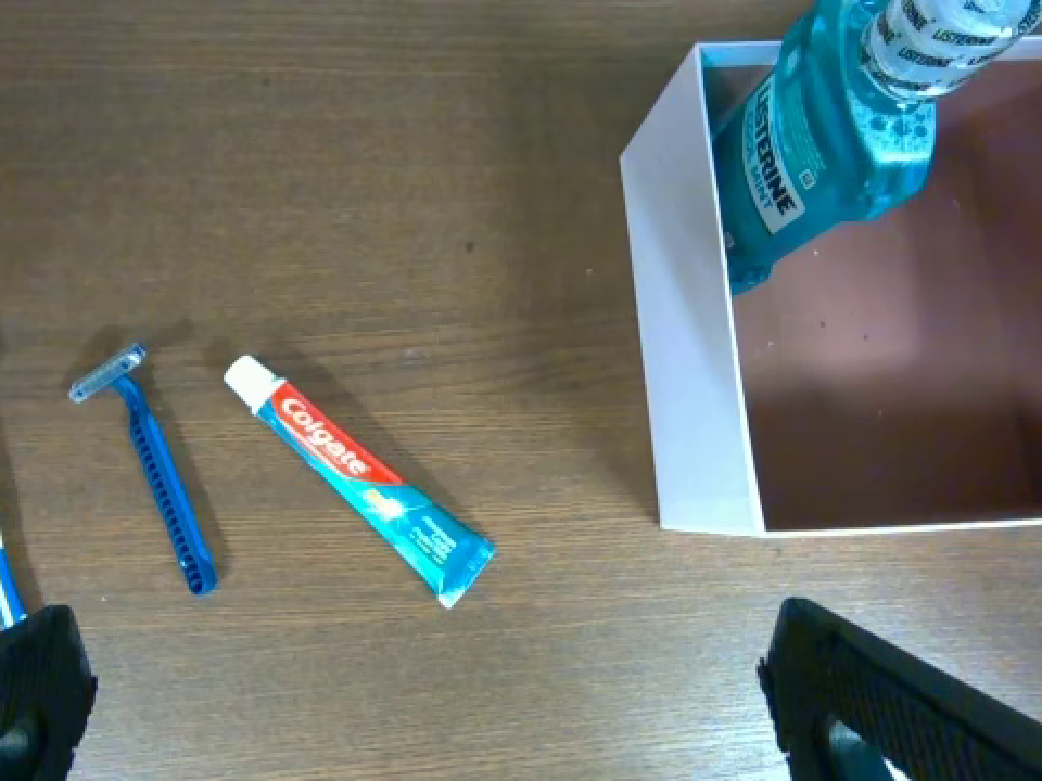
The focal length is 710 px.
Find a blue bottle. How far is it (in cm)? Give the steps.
Location: (826, 142)
Endpoints: (777, 62), (926, 174)
Apparent size = √((926 − 777)² + (174 − 62)²) = 186 px
Actual size ≈ 6.6 cm
Distance from the camera = focal length × actual size / apparent size = 710 × 6.6 / 186 = 25.2 cm
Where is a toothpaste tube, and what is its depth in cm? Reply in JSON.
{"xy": [439, 545], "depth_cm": 31.5}
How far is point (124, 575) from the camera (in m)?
0.316
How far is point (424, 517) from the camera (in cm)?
31.5
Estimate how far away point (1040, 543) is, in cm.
34.0
